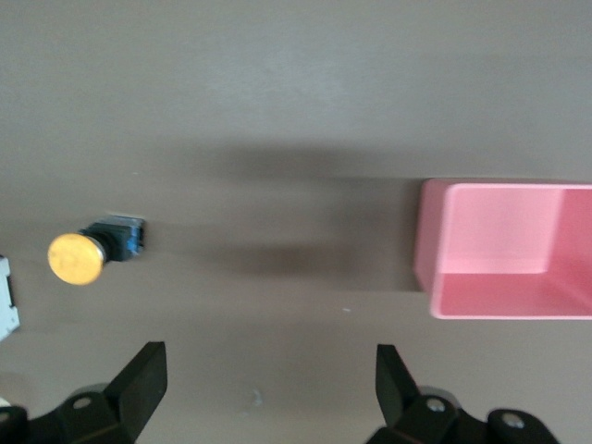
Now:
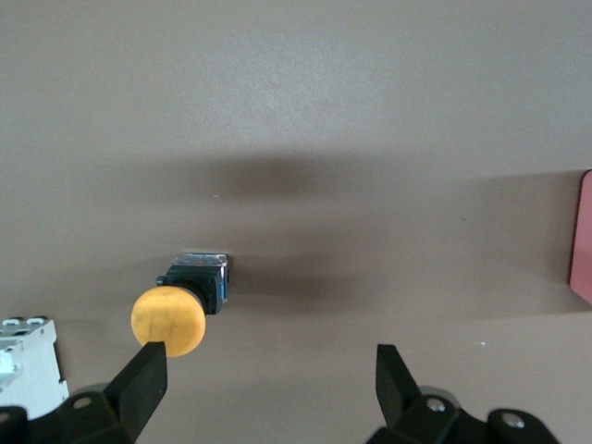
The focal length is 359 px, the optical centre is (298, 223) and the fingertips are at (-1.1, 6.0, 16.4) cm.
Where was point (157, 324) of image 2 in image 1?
[66, 259]
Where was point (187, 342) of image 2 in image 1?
[86, 274]
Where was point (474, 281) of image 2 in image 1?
[339, 259]
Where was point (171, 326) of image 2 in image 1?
[75, 262]
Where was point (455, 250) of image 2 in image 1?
[324, 232]
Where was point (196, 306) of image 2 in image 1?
[95, 250]
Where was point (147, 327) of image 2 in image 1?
[59, 261]
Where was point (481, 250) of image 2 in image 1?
[344, 234]
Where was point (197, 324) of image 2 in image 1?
[94, 262]
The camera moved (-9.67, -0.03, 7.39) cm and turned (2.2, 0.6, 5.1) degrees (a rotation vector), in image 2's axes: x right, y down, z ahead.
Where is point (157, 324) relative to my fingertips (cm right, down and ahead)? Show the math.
In image 1: (66, 259)
Lens distortion: small
With the camera's turn undone = (66, 259) rotated by (-2.2, -0.6, -5.1) degrees = (64, 294)
Disparity in x = 64 - 157 = -93 px
Pixels from centre = 64 - 298 = -234 px
Depth = (focal length × move right - pixels from centre × move ahead) / disparity = (359 × (-9.67) - (-234) × 7.39) / (-93) = (-3471.53 - (-1729.26)) / (-93) = -1742.27 / (-93) = 18.7 cm
Right of the camera = (x - centre x) × depth / focal length = (157 - 298) × 18.7 / 359 = -7.3 cm
Down from the camera = (y - centre y) × depth / focal length = (324 - 223) × 18.7 / 359 = 5.3 cm
From the fingertips = (right, down, depth) - fingertips = (-7.3, 5.3, 18.7) - (-1.1, 6.0, 16.4) = (-6.2, -0.7, 2.3) cm
Between the fingers? no
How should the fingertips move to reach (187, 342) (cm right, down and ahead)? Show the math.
In image 1: (86, 274)
Lens distortion: small
With the camera's turn undone = (86, 274) rotated by (-2.2, -0.6, -5.1) degrees = (85, 308)
Disparity in x = 85 - 187 = -102 px
Pixels from centre = 85 - 298 = -213 px
Depth = (focal length × move right - pixels from centre × move ahead) / disparity = (359 × (-9.67) - (-213) × 7.39) / (-102) = (-3471.53 - (-1574.07)) / (-102) = -1897.46 / (-102) = 18.6 cm
Right of the camera = (x - centre x) × depth / focal length = (187 - 298) × 18.6 / 359 = -5.8 cm
Down from the camera = (y - centre y) × depth / focal length = (342 - 223) × 18.6 / 359 = 6.2 cm
From the fingertips = (right, down, depth) - fingertips = (-5.8, 6.2, 18.6) - (-1.1, 6.0, 16.4) = (-4.7, 0.2, 2.2) cm
Between the fingers? no
